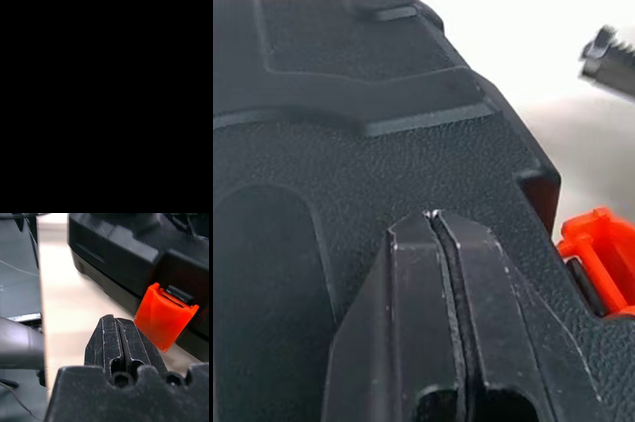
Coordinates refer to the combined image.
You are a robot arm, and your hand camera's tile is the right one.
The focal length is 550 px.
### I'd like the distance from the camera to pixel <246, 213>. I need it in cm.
10.7

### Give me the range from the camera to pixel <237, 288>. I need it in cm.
9.5

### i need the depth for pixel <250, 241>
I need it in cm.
10.2

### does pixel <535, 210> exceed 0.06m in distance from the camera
yes

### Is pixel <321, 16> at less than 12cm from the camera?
no

